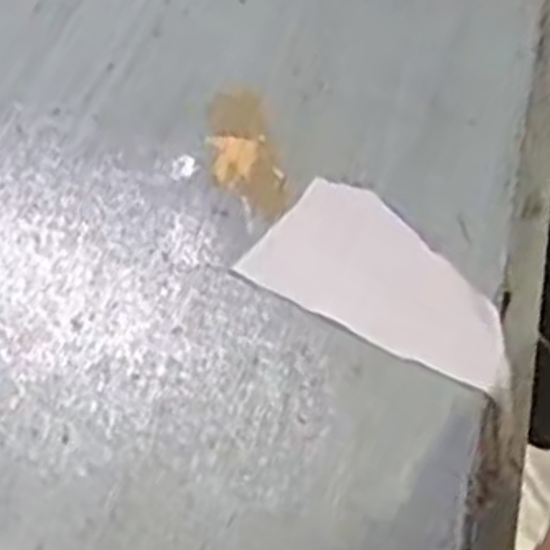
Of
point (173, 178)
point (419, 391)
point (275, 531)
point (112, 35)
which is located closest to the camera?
point (275, 531)

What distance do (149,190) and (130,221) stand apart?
0.87 inches

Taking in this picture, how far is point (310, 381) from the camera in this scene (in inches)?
18.07

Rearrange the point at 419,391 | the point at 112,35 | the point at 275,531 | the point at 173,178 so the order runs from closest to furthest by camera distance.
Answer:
1. the point at 275,531
2. the point at 419,391
3. the point at 173,178
4. the point at 112,35

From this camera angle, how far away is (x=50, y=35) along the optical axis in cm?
59.5

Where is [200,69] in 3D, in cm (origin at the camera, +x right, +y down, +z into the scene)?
(-4.2, -11.4, 57.3)

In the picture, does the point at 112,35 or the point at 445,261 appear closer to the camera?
the point at 445,261

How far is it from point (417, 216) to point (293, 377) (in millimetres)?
113

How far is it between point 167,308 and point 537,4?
318mm

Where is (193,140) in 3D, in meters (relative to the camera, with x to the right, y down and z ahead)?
(-0.043, -0.071, 0.546)

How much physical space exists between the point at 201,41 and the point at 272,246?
153 mm

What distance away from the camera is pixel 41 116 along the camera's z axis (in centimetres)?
55.4

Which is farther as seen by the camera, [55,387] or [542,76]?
[542,76]

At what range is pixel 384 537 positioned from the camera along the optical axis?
412 millimetres

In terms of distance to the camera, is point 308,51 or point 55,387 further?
point 308,51

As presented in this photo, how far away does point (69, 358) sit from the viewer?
461 millimetres

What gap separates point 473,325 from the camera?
0.471 metres

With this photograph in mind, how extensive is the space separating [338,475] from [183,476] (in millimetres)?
63

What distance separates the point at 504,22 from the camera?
0.606 metres

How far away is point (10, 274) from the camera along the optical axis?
486 millimetres

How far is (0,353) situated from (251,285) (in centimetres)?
11.6

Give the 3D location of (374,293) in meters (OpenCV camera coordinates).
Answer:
(0.046, 0.009, 0.484)

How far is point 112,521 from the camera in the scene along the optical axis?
0.418 meters
